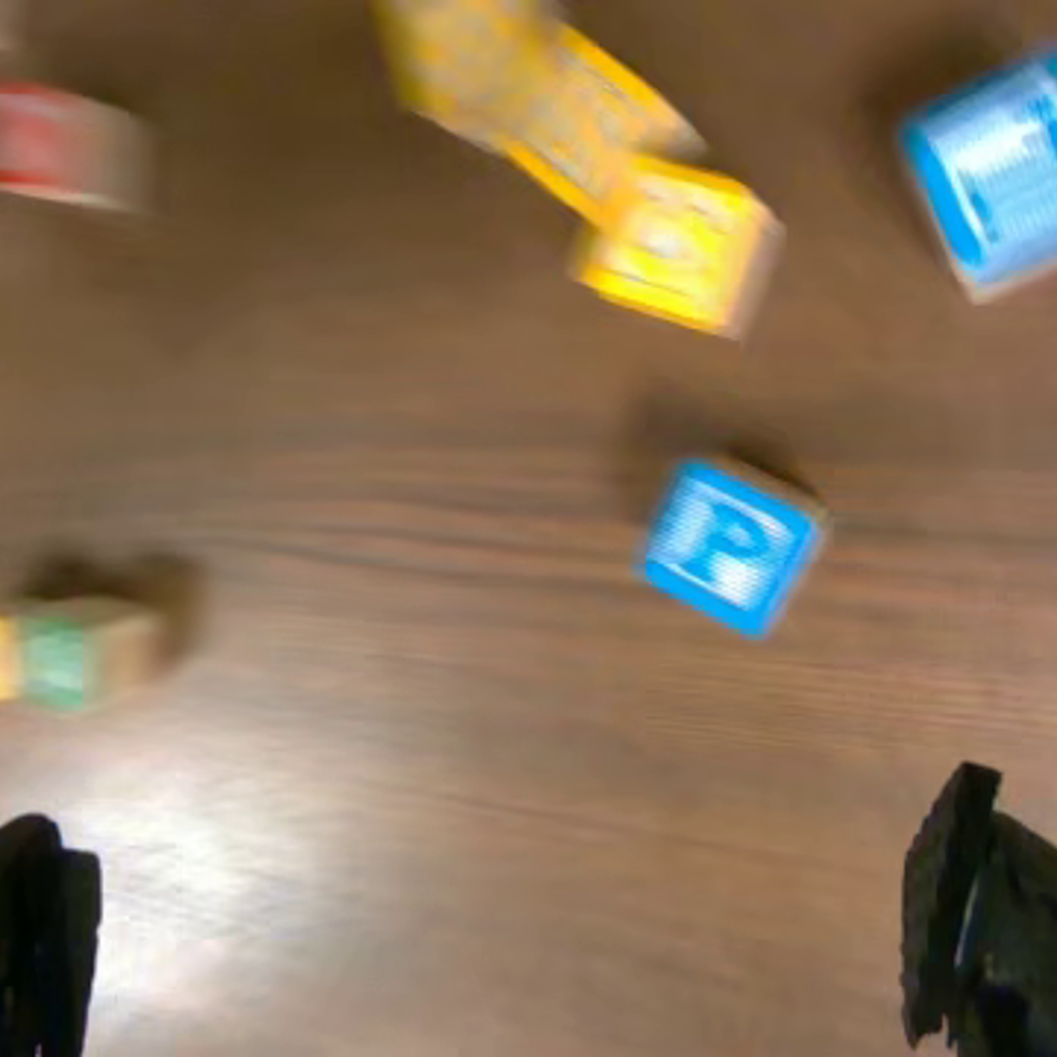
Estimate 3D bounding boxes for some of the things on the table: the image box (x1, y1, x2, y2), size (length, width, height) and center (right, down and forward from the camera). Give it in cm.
green cube: [18, 599, 159, 711]; [3.6, 3.2, 3.0]; [-15.5, 4.4, 32.6] cm

